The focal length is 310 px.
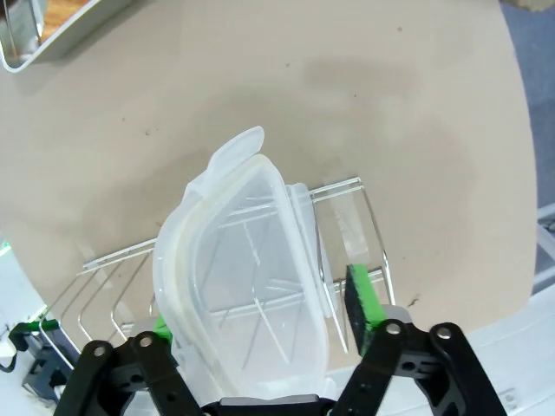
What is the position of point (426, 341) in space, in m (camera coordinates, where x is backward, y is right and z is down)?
(-0.093, 0.050, 0.043)

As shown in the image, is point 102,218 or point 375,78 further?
point 102,218

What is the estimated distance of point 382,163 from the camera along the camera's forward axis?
22.7 cm

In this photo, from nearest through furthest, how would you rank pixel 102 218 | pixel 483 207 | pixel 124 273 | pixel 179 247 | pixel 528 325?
pixel 179 247 < pixel 483 207 < pixel 102 218 < pixel 124 273 < pixel 528 325

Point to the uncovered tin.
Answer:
(26, 35)

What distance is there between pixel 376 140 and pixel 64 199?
0.985ft

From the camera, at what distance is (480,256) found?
0.814 ft

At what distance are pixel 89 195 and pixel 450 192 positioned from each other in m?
0.32

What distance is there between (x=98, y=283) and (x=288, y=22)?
0.32m

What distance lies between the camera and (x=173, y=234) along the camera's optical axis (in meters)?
0.11

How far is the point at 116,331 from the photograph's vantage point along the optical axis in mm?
333

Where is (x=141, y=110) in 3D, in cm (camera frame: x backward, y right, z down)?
(-22.9, -11.1, -8.5)

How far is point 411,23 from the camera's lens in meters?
0.18

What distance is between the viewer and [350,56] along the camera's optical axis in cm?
19.9

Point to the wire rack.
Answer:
(347, 217)

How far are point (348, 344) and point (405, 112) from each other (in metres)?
0.23

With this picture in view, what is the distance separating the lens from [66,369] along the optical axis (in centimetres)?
170.6

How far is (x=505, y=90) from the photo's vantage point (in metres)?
0.19

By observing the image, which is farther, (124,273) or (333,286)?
(124,273)
